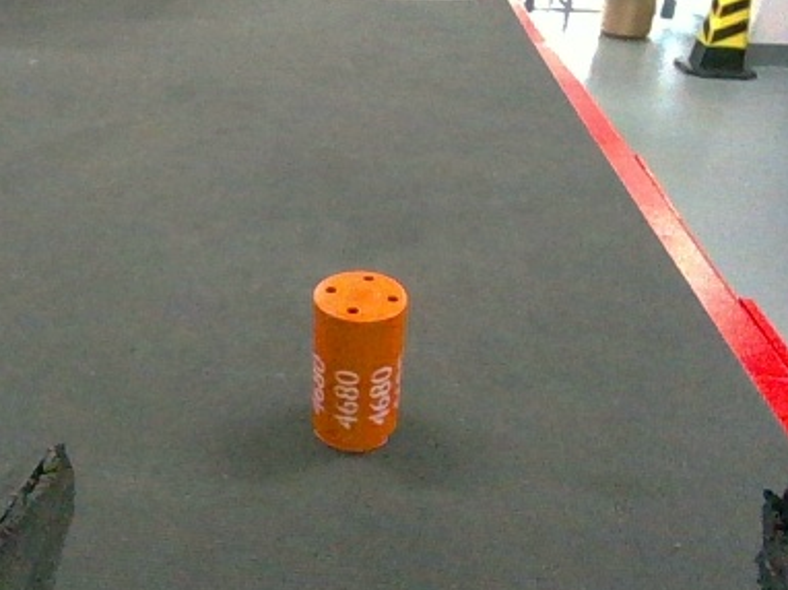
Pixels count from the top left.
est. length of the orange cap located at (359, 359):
3.5 inches
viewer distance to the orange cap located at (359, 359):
14.9 inches
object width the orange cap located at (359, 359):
1.7 inches
